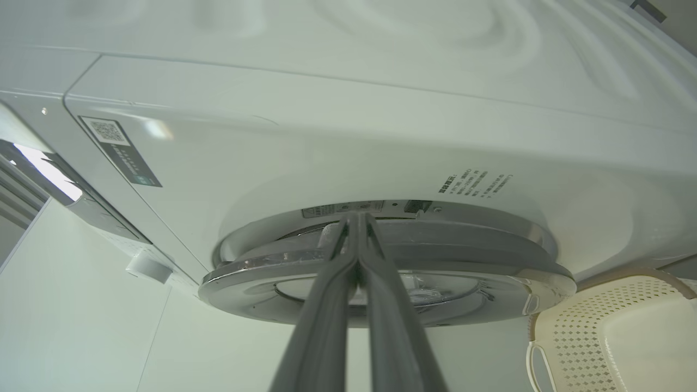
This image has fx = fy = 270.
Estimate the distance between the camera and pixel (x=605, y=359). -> 17.2 in
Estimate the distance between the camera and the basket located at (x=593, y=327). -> 16.1 in
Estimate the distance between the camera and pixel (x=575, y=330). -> 16.9 in
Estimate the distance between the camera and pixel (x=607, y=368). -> 17.1 in
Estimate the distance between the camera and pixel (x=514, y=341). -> 25.2 in
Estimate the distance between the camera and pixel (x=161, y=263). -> 12.7 in
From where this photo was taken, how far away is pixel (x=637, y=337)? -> 15.3 in
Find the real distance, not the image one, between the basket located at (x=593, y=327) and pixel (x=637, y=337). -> 2.6 in
